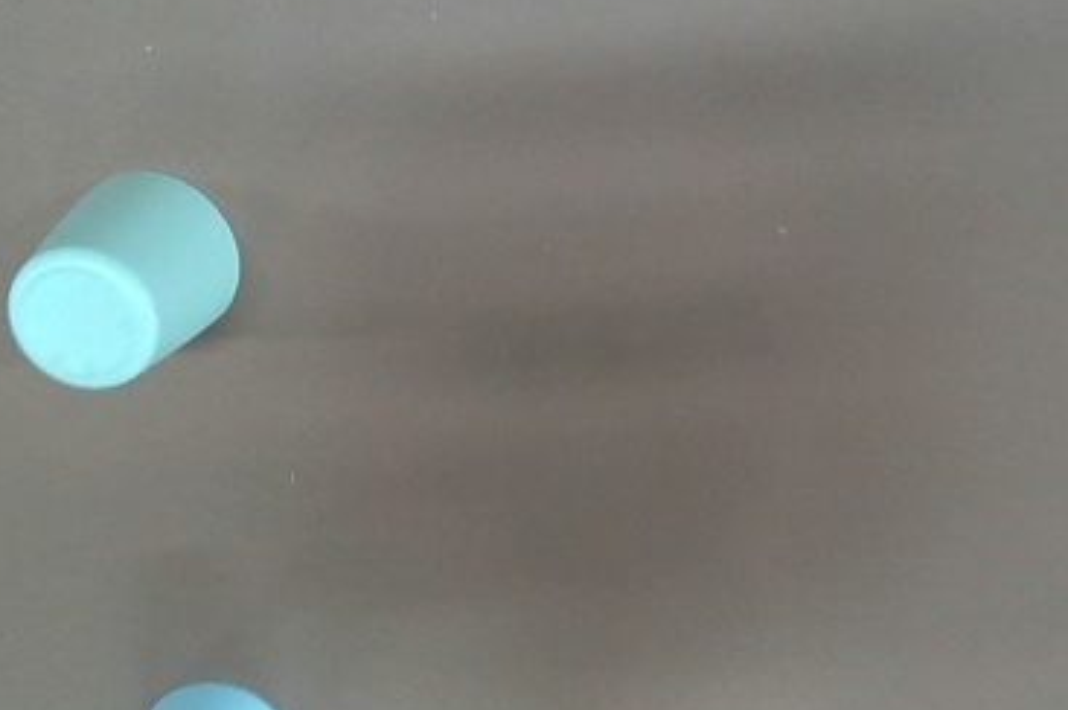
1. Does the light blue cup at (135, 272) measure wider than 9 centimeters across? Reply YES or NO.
NO
